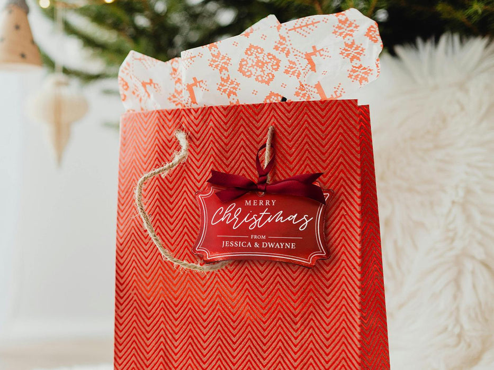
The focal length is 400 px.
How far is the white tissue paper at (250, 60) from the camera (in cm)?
39.8
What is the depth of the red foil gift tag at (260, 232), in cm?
36.7
